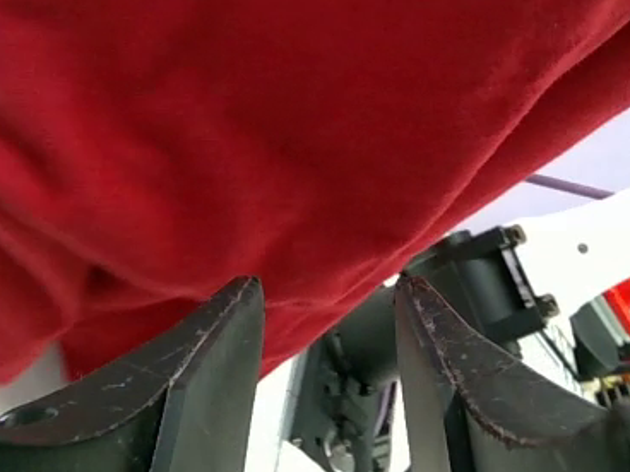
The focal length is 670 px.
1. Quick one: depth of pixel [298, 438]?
Around 397mm.
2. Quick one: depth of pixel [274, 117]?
Around 163mm.
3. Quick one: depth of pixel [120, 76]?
Around 163mm.
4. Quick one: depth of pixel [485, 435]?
Around 61mm.
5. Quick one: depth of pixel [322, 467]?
Around 408mm.
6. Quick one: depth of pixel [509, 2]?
Around 137mm.
